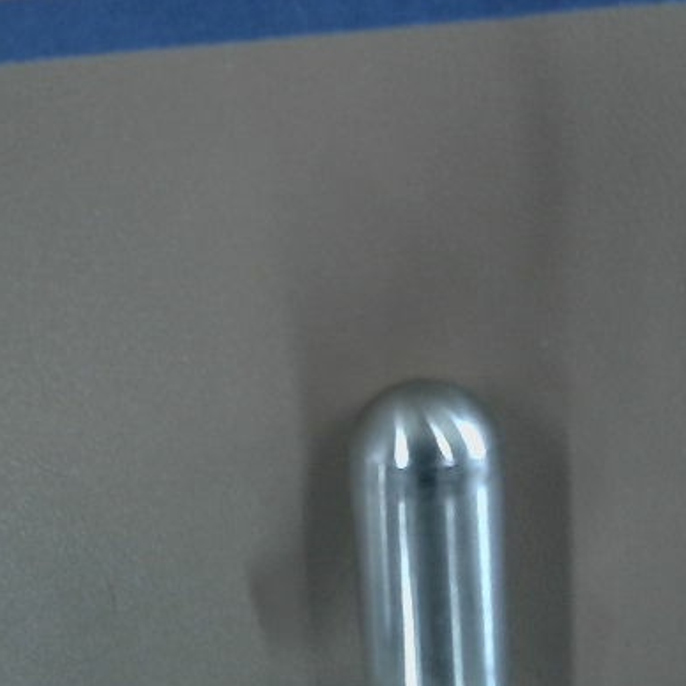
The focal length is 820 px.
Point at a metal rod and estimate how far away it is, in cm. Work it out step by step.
Location: (425, 448)
Opposite edges: (360, 545), (499, 540)
Size in pixels = sqrt((499 - 360)**2 + (545 - 540)**2) = 139 px
Physical size ~ 2.3 cm
Depth = focal length * physical size / size in pixels = 820 * 2.3 / 139 = 13.6 cm
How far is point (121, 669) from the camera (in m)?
0.160
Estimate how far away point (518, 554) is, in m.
0.150
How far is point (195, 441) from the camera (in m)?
0.146
